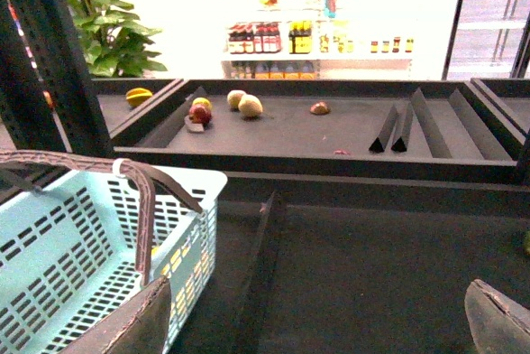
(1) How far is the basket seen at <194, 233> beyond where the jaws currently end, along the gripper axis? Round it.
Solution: 35 centimeters more.
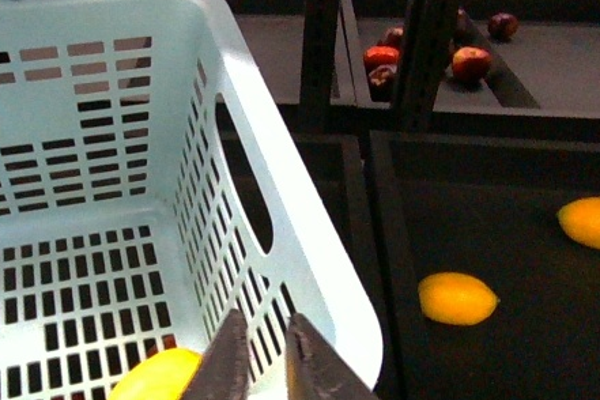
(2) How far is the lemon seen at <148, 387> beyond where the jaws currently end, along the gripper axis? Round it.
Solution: 15 centimeters more.
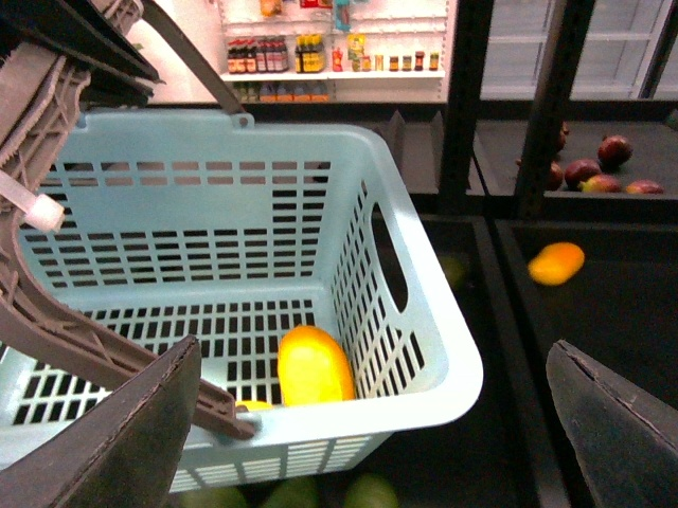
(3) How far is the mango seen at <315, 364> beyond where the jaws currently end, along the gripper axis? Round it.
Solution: 19 centimeters more.
